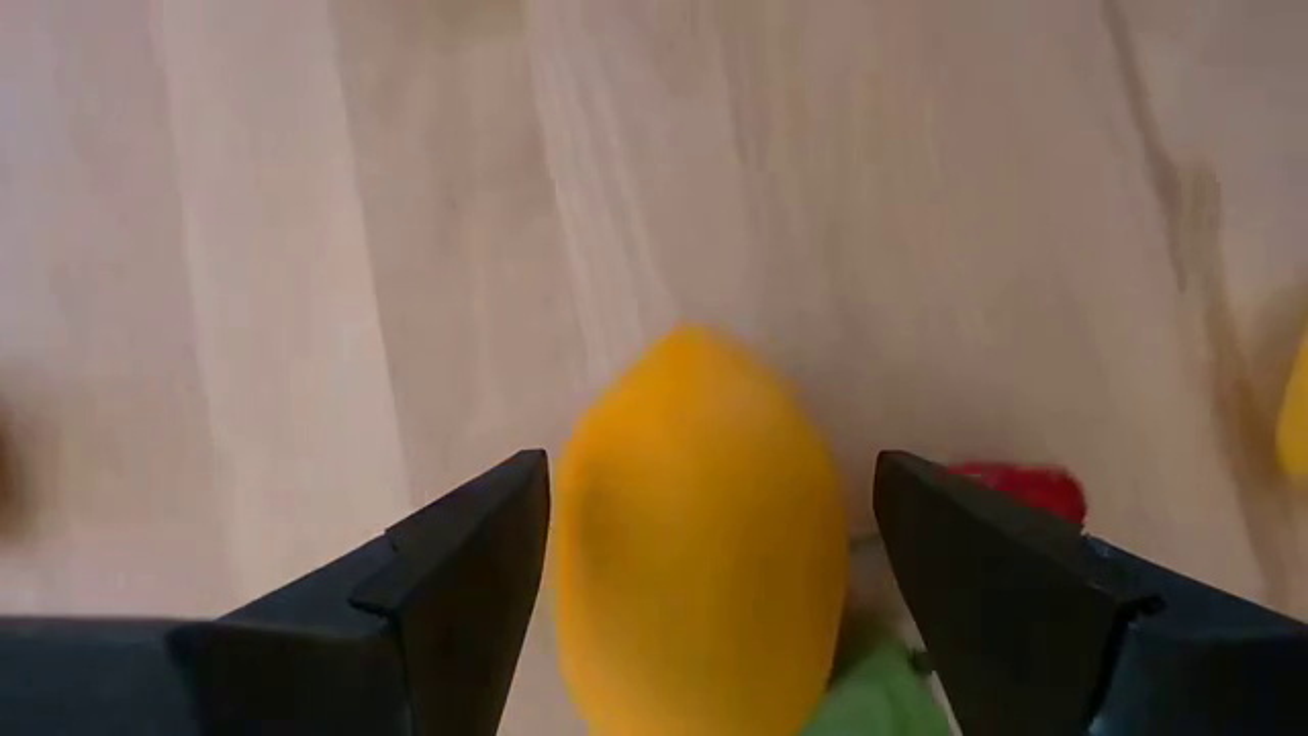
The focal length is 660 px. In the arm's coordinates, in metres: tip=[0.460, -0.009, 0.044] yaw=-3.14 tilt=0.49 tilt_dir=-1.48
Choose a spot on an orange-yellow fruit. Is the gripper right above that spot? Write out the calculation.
Orange-yellow fruit: at (702, 553)
Spot straight below the gripper: (720, 491)
Gap right in the picture ≈ -0.003 m
Gap up in the picture ≈ -0.009 m
Picture right, in the arm's axes = (cos(yaw), sin(yaw)) = (cos(-3.14), sin(-3.14)) = (-1.000, -0.002)
Picture up, in the arm's axes = (-sin(yaw), cos(yaw)) = (0.002, -1.000)
Move = gap right · picture right + gap up · picture up = -0.003 · (-1.000, -0.002) + (-0.009) · (0.002, -1.000) = (0.003, 0.009) m
Target = tip + move = (0.460, -0.009) + (0.003, 0.009) = (0.463, 0.000) m
Distance to move = √(0.003² + 0.009²) = 0.009 m
Lined up (within 0.02 m)? 0.009 < 0.02, so yes
